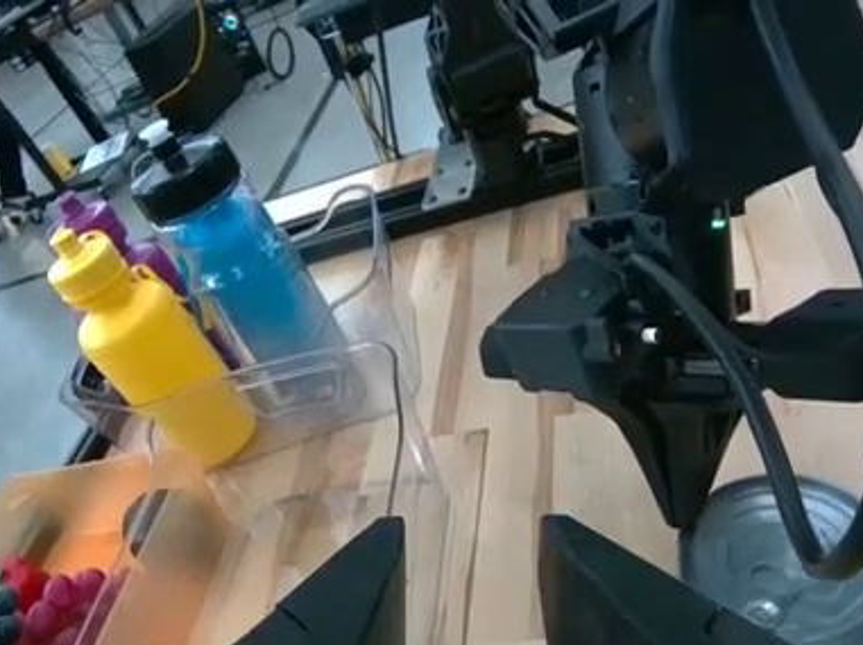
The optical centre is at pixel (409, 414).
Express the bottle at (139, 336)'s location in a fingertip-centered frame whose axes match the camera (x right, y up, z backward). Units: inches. (-7.5, 2.8, -14.9)
